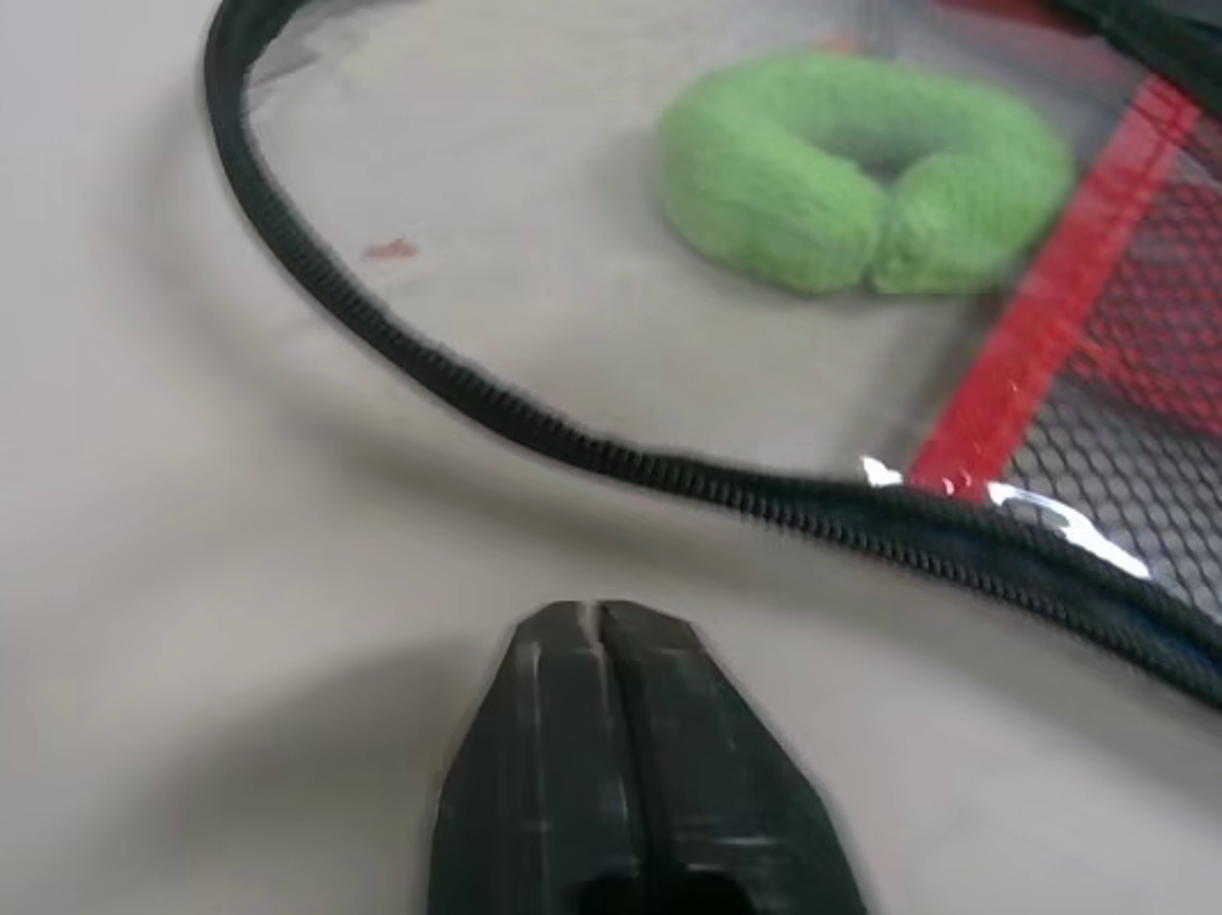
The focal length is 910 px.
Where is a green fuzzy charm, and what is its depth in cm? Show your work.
Position in the image: (782, 147)
Endpoints: (663, 173), (1074, 173)
Size in the image = 1074 - 663 = 411 px
Real size: about 7.2 cm
Distance from the camera = focal length * real size / size in the image = 910 * 7.2 / 411 = 15.9 cm
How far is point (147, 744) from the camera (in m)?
0.112
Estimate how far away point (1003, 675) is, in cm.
11.9
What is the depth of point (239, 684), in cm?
11.6
